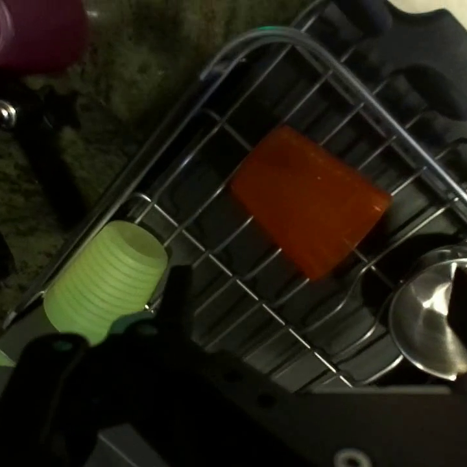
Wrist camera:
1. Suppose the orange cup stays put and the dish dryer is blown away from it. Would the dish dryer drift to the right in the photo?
No.
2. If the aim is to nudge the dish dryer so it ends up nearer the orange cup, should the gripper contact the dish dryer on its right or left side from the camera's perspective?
Left.
